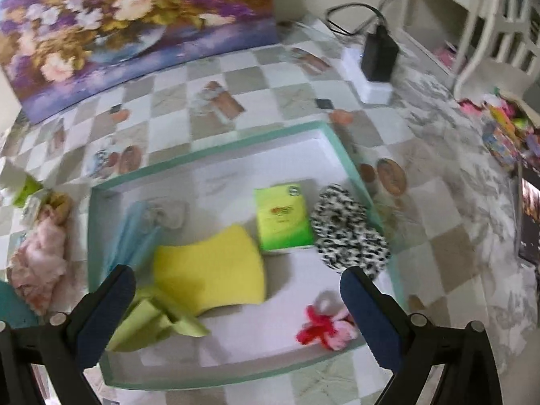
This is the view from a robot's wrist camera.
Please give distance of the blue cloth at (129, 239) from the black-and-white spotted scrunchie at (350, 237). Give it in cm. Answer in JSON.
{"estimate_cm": 19.4}
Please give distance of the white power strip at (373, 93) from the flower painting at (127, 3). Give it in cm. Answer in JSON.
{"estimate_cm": 43.1}
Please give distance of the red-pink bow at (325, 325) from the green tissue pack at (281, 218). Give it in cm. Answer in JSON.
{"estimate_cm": 10.4}
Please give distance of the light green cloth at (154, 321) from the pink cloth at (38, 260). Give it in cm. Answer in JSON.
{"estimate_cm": 19.5}
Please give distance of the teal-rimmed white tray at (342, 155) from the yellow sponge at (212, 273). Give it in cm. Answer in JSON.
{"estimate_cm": 17.7}
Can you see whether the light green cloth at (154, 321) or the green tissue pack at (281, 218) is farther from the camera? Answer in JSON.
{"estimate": "green tissue pack"}
